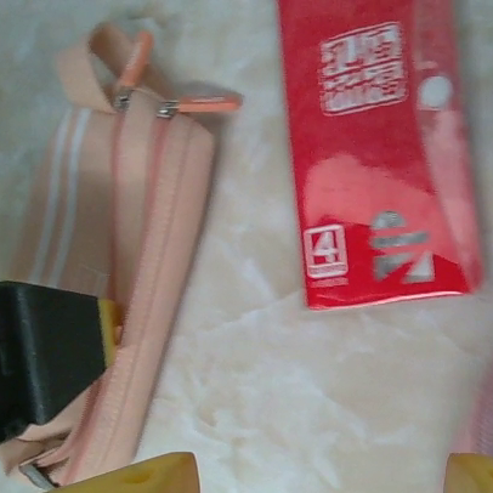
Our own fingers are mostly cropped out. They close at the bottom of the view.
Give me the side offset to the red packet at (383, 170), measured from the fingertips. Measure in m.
0.027 metres to the right, roughly.

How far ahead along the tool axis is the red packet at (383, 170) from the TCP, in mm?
Something like 138 millimetres.

